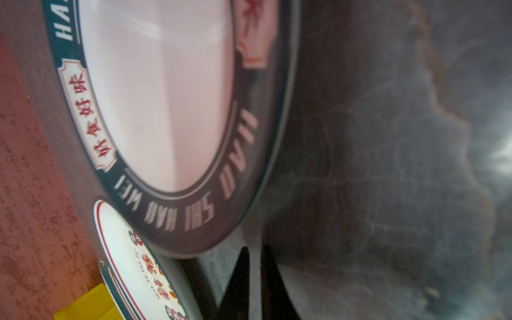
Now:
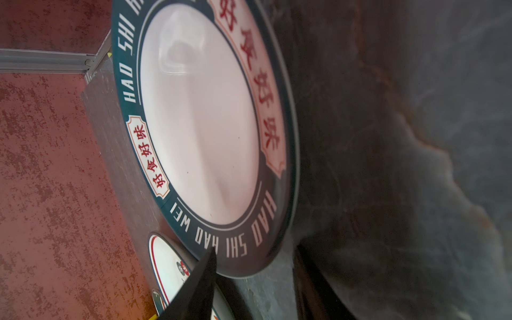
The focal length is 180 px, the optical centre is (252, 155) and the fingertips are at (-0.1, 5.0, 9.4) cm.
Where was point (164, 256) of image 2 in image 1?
[113, 224]
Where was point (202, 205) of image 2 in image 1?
[157, 171]
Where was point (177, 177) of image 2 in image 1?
[127, 141]
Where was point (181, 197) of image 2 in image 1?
[131, 167]
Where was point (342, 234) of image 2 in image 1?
[324, 209]
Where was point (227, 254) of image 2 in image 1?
[186, 227]
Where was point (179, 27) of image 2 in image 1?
out of view
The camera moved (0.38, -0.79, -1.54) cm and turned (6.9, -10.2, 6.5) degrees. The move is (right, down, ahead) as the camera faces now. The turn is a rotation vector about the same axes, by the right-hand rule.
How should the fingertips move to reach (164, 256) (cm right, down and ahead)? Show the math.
Same point in image 1: (113, 224)
Lens distortion: small
Corrected for the turn = (113, 224) rotated by (-6.9, 10.2, -6.5) degrees = (161, 254)
Disparity in x = 161 - 164 = -3 px, too small to triangulate
Estimated depth ≈ 24.1 cm
Right of the camera ≈ -11.9 cm
Down from the camera ≈ 12.7 cm
Offset = (right, down, depth) - fingertips = (-11.9, 12.7, 24.1) - (-0.1, 5.0, 9.4) = (-11.8, 7.7, 14.7) cm
Would closing now pinch that exact spot? no
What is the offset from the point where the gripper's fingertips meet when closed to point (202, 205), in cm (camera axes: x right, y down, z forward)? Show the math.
Same point in image 1: (157, 171)
Lens distortion: small
Corrected for the turn = (157, 171) rotated by (-6.9, 10.2, -6.5) degrees = (197, 200)
Disparity in x = 197 - 202 = -5 px, too small to triangulate
Estimated depth ≈ 13.3 cm
Right of the camera ≈ -3.7 cm
Down from the camera ≈ 3.5 cm
Offset = (right, down, depth) - fingertips = (-3.7, 3.5, 13.3) - (-0.1, 5.0, 9.4) = (-3.6, -1.5, 3.9) cm
Would closing now pinch that exact spot? no
